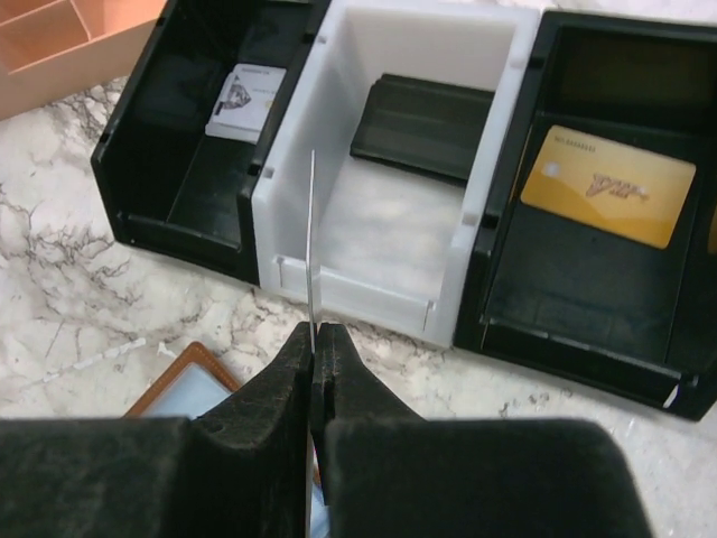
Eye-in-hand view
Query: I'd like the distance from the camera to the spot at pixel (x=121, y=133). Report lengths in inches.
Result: Depth: 12.0in.
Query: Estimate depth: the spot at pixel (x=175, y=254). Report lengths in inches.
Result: About 12.6in from the camera.
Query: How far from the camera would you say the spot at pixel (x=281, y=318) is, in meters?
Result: Around 0.326m.
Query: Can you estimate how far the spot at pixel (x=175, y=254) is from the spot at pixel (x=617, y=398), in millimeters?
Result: 281mm
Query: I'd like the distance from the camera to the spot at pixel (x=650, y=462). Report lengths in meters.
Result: I'd say 0.257m.
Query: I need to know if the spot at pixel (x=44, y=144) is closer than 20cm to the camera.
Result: No.
